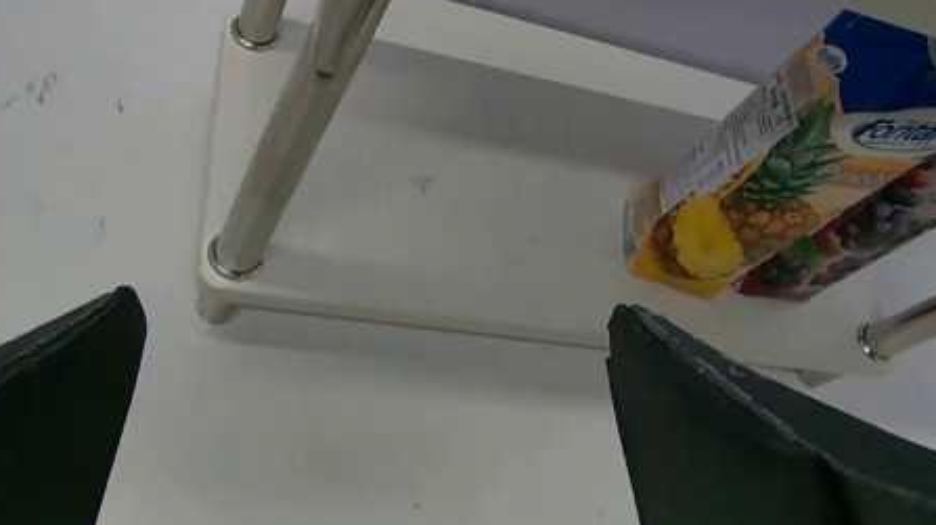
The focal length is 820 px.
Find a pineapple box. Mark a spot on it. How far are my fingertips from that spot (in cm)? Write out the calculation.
Where the fingertips would meet: pixel (372, 318), depth ≈ 14.9 cm
Pineapple box: pixel (876, 95), depth ≈ 38.1 cm
Forward = object depth − fingertip depth = 38.1 − 14.9 = 23.2 cm
Right of the fingertips ≈ 22.6 cm
Down from the fingertips ≈ -7.7 cm
Total distance = √(forward² + right² + down²) = √(23.2² + 22.6² + (-7.7)²) = 33.3 cm
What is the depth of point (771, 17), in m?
0.71
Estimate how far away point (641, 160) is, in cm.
59.0
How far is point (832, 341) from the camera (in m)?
0.57
